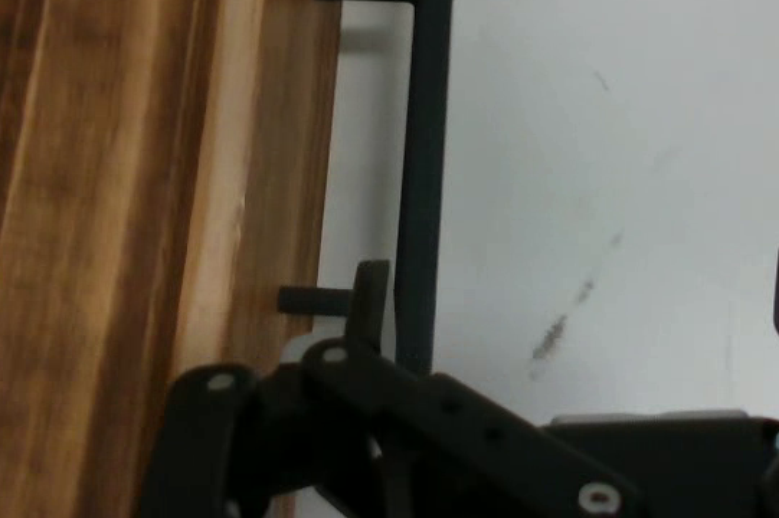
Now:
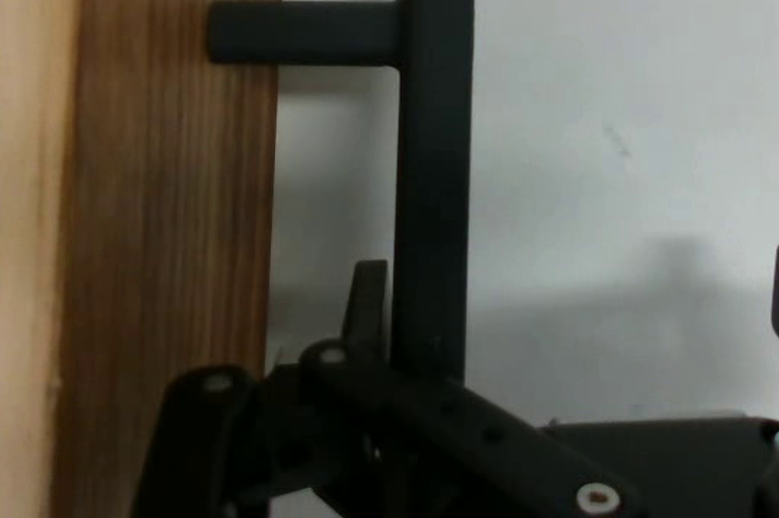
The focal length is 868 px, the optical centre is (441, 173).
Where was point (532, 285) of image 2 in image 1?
[554, 166]
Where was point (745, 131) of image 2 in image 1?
[682, 79]
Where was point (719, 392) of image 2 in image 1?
[667, 227]
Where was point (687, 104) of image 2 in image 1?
[648, 63]
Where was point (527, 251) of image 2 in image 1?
[552, 146]
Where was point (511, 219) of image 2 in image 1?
[542, 128]
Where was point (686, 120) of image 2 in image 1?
[647, 72]
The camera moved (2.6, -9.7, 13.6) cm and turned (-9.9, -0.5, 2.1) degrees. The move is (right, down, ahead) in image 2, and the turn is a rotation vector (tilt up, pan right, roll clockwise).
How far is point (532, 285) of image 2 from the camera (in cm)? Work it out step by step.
In image 1: (554, 166)
Lens distortion: small
Corrected for the turn = (554, 166) rotated by (9.9, 0.5, -2.1) degrees = (561, 10)
Disparity in y = 10 - 285 = -275 px
Pixels from centre = 10 - 173 = -163 px
Depth = (focal length · move down - pixels from centre · move ahead) / disparity = (868 · (-9.7) - (-163) · 13.6) / (-275) = (-8419.6 - (-2216.8)) / (-275) = -6202.8 / (-275) = 22.6 cm
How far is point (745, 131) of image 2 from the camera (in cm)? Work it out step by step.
In image 1: (682, 79)
Lens distortion: small
Corrected for the turn = (682, 79) rotated by (9.9, 0.5, -2.1) degrees = (692, -87)
Disparity in y = -87 - 131 = -218 px
Pixels from centre = -87 - 173 = -260 px
Depth = (focal length · move down - pixels from centre · move ahead) / disparity = (868 · (-9.7) - (-260) · 13.6) / (-218) = (-8419.6 - (-3536)) / (-218) = -4883.6 / (-218) = 22.4 cm
